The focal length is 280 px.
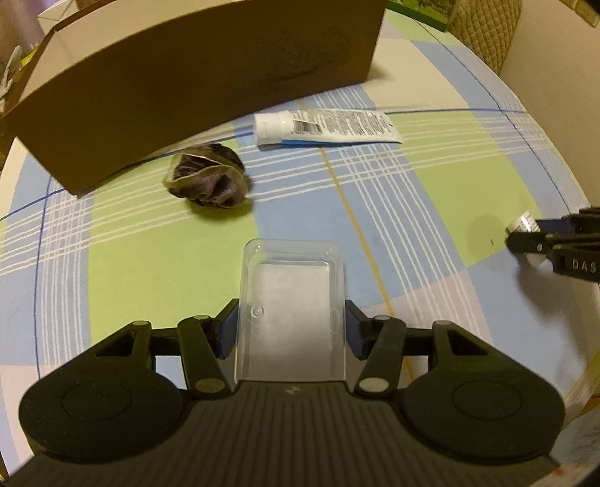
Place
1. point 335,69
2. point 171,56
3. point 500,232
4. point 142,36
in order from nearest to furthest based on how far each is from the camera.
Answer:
point 142,36 → point 171,56 → point 500,232 → point 335,69

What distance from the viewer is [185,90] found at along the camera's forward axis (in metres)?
0.187

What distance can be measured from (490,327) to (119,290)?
0.934 ft

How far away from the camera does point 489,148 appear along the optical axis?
0.250 m

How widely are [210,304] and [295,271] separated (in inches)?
2.50

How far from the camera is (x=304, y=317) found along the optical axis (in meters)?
0.149

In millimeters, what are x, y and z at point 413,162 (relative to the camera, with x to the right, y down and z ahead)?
(110, -70, 233)

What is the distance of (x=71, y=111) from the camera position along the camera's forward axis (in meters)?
0.140

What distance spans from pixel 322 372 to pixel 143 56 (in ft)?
0.752

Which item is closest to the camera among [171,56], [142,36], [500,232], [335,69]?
[142,36]

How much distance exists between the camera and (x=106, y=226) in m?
0.199

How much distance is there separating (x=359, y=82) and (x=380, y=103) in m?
0.038

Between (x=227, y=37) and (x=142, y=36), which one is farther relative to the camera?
(x=227, y=37)

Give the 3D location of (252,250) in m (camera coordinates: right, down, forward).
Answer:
(-0.025, 0.008, 0.171)

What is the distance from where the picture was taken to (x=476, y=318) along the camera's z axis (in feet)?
0.568

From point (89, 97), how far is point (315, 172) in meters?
0.190

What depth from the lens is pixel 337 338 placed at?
14.4cm

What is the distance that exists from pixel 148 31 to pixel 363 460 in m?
0.223

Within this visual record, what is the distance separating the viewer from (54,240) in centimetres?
19.1

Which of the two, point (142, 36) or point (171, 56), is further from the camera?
point (171, 56)

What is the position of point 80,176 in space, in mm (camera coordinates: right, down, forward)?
(-191, -55, 193)

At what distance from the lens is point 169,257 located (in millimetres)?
191
